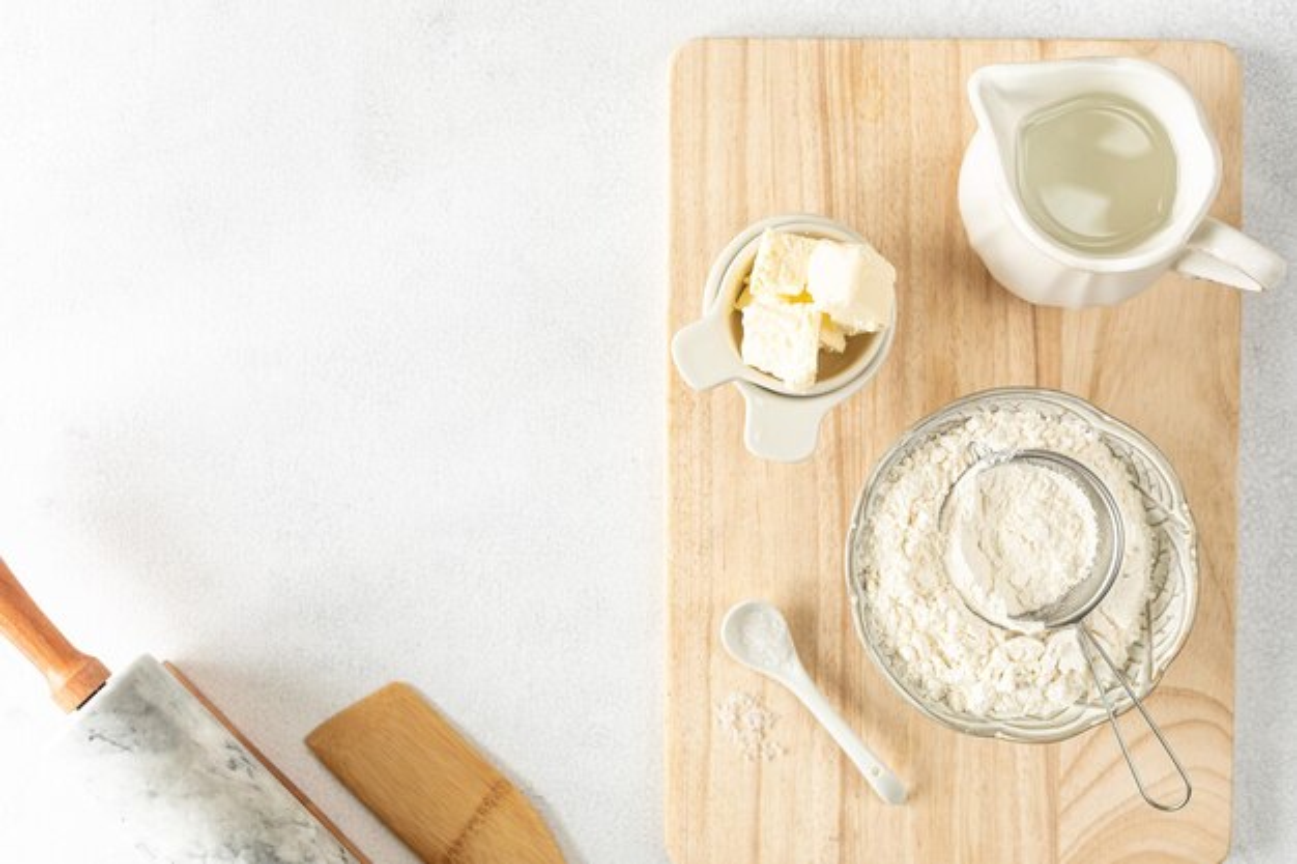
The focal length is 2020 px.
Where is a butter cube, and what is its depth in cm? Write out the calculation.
Position in the image: (852, 284)
Edge pixels: (817, 245), (885, 326)
Size in the image = √((885 − 817)² + (326 − 245)²) = 106 px
Real size ≈ 4.5 cm
Depth = focal length × real size ÷ size in the image = 2020 × 4.5 ÷ 106 = 85.8 cm
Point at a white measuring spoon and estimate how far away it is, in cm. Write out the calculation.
Position in the image: (786, 668)
Edge pixels: (734, 608), (902, 802)
Size in the image = √((902 − 734)² + (802 − 608)²) = 257 px
Real size ≈ 11.8 cm
Depth = focal length × real size ÷ size in the image = 2020 × 11.8 ÷ 257 = 92.7 cm
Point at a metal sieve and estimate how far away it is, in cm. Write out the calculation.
Position in the image: (1076, 595)
Edge pixels: (1010, 450), (1171, 811)
Size in the image = √((1171 − 1010)² + (811 − 450)²) = 395 px
Real size ≈ 17.2 cm
Depth = focal length × real size ÷ size in the image = 2020 × 17.2 ÷ 395 = 88.0 cm
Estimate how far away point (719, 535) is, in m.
0.937
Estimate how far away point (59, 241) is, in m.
1.006
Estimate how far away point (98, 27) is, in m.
1.005
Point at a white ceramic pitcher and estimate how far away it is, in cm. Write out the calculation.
Position in the image: (1076, 266)
Edge pixels: (976, 133), (1283, 274)
Size in the image = √((1283 − 976)² + (274 − 133)²) = 338 px
Real size ≈ 14.5 cm
Depth = focal length × real size ÷ size in the image = 2020 × 14.5 ÷ 338 = 86.7 cm
